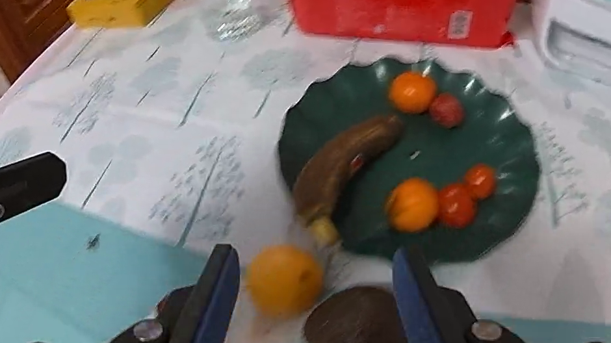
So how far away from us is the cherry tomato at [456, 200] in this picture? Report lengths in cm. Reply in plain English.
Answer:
Relative to the camera, the cherry tomato at [456, 200] sits at a depth of 30.1 cm.
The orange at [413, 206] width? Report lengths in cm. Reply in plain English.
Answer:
To grasp the orange at [413, 206], the gripper must open about 4.1 cm.
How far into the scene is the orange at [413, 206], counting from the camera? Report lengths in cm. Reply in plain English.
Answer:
The distance from the camera to the orange at [413, 206] is 29.2 cm.
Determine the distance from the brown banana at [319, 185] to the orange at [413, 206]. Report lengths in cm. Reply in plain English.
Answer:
The distance of the brown banana at [319, 185] from the orange at [413, 206] is about 7.3 cm.
